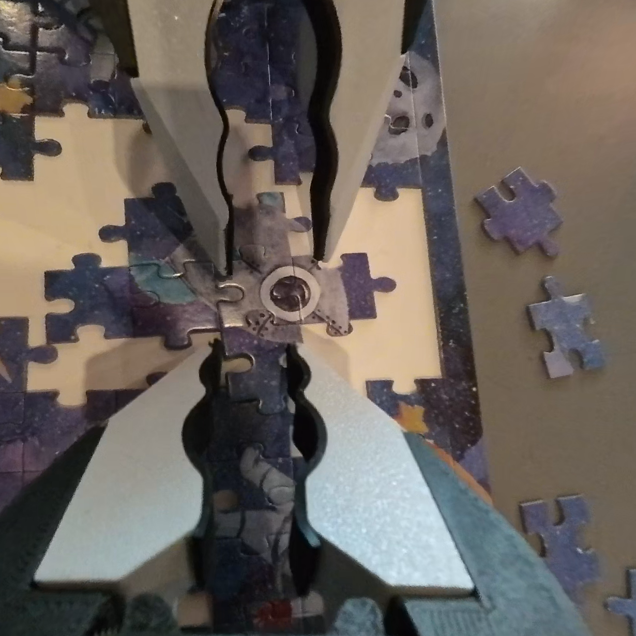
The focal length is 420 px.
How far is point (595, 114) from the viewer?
23.0 cm

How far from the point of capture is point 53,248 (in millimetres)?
148

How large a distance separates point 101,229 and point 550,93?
20.9 cm

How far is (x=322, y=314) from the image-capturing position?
167mm

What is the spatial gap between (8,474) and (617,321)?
0.248 m

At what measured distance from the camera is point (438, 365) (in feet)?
0.571

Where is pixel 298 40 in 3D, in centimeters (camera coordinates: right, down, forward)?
(-1.1, -11.6, 20.2)

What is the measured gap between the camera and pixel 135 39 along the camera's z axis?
11.4 centimetres

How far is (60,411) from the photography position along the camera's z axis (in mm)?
131

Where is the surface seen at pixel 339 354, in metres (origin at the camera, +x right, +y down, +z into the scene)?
(0.008, 0.016, 0.165)

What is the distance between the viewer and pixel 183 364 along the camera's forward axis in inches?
4.42

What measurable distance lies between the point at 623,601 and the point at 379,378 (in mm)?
126

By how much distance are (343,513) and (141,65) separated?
0.122m

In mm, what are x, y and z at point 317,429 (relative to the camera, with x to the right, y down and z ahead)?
(0, 27, 94)

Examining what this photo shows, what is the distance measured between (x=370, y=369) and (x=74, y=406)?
4.37 inches

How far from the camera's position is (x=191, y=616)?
4.81 inches

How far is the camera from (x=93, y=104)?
0.169 metres
